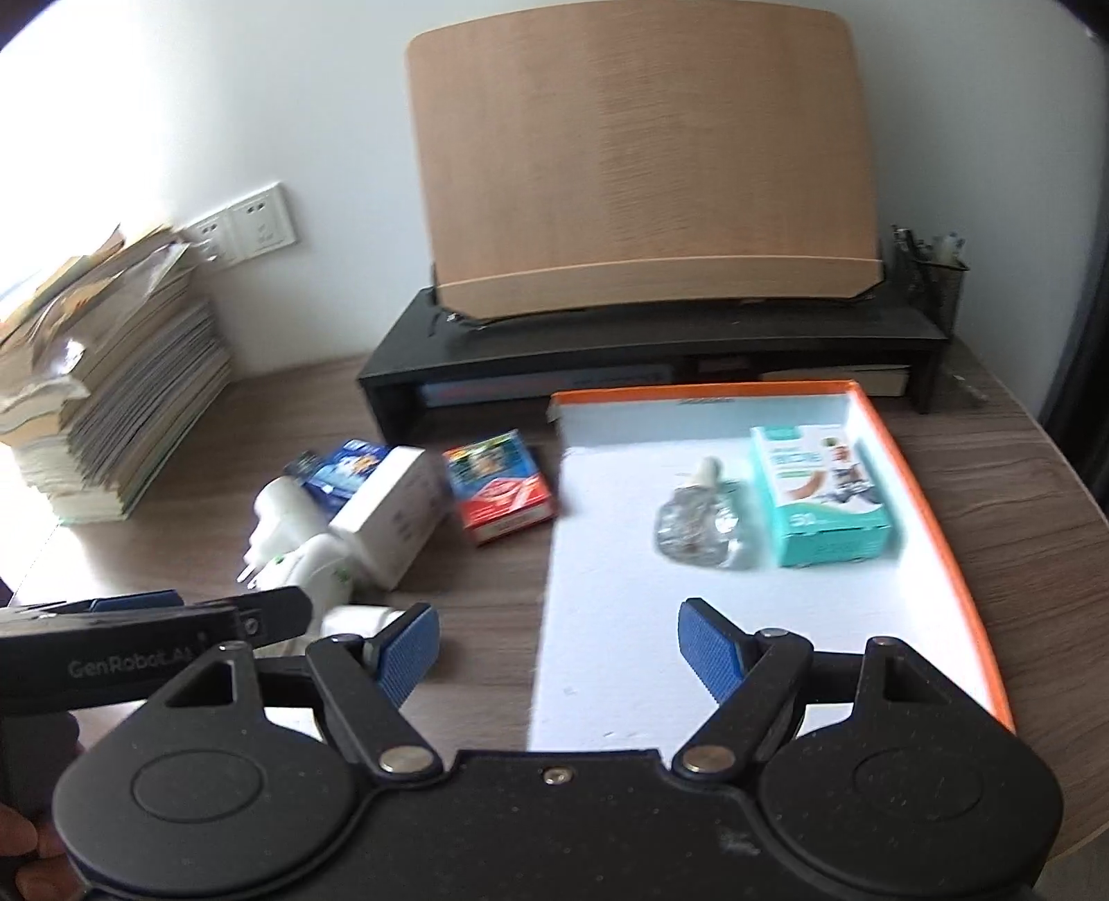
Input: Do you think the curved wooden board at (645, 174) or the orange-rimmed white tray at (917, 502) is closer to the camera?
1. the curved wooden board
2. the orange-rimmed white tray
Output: 2
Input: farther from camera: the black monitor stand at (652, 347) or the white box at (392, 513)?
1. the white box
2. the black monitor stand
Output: 2
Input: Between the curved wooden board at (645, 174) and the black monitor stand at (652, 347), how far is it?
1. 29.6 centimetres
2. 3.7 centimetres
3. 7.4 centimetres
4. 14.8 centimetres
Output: 4
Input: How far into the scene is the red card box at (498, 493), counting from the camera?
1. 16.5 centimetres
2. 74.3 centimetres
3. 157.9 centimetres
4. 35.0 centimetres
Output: 4
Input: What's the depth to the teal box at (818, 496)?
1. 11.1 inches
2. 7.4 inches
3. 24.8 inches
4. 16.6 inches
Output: 1
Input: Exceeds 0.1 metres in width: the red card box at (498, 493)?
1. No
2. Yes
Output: 1
